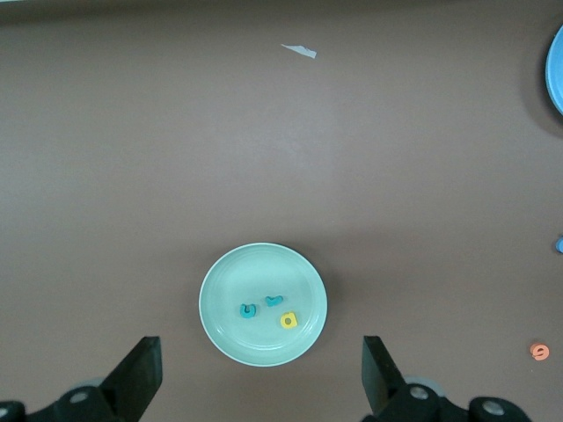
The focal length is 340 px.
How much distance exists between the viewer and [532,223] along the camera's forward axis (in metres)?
0.53

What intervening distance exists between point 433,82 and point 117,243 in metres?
0.56

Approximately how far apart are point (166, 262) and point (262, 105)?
0.957 feet

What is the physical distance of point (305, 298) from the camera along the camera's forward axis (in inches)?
21.42

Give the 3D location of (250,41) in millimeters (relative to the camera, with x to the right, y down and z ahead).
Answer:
(-51, -263, 514)

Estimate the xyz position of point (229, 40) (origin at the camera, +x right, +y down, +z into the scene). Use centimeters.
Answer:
(-8.4, -26.4, 51.4)

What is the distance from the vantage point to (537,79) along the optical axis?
511 mm

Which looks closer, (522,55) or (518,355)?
(522,55)

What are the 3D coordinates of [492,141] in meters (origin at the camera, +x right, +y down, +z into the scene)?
(0.320, -0.114, 0.521)

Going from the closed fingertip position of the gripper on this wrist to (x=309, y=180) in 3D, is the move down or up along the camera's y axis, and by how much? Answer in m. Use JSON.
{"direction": "up", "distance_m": 0.116}

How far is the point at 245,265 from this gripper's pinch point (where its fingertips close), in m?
0.38

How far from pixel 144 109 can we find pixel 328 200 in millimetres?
319

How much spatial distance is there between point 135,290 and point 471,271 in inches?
21.32

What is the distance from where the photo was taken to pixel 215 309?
542mm

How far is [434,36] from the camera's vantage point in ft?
1.67

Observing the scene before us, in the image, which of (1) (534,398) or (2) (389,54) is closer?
(2) (389,54)

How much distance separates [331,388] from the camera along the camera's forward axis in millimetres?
561

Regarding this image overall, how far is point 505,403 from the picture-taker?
0.312 feet

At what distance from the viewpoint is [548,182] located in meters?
0.52

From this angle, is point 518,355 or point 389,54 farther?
point 518,355

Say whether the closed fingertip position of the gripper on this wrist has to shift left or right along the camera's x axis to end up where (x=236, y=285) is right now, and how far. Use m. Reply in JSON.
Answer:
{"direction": "left", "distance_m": 0.066}

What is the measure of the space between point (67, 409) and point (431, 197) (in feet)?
1.73

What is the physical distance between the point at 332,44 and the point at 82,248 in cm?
50.9

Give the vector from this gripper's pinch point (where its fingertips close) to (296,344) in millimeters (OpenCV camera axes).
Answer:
(29, 144, 377)

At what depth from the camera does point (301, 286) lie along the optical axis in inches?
21.37
